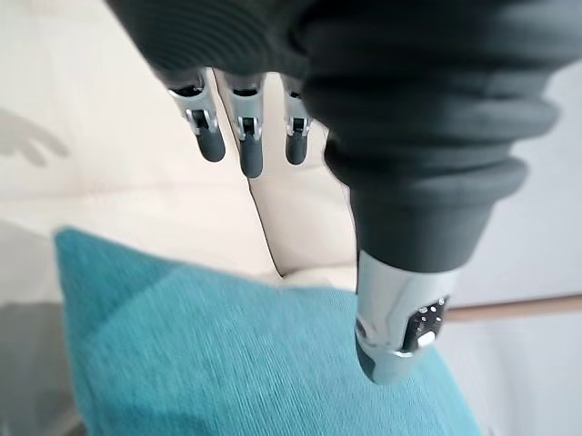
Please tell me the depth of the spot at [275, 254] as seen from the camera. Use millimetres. 548 mm, roughly.
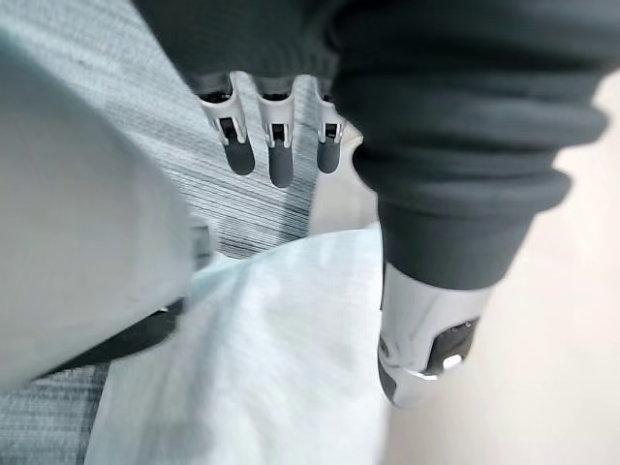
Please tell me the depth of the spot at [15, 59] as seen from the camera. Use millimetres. 80 mm, roughly.
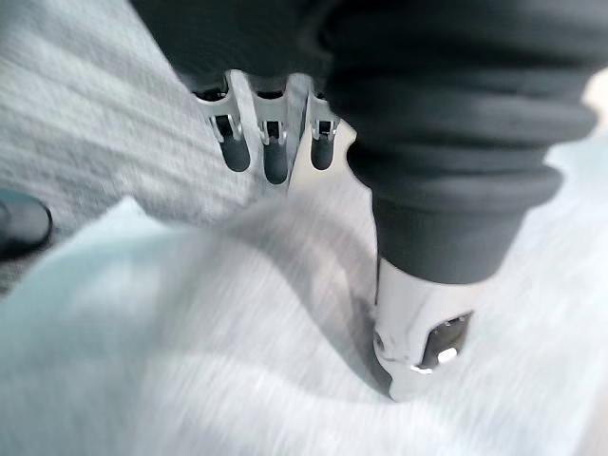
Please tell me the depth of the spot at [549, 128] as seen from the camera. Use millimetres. 51 mm, roughly.
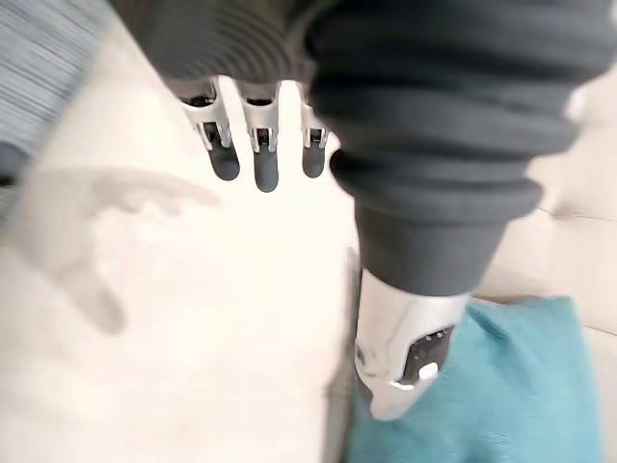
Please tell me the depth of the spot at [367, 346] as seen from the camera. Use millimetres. 80 mm, roughly.
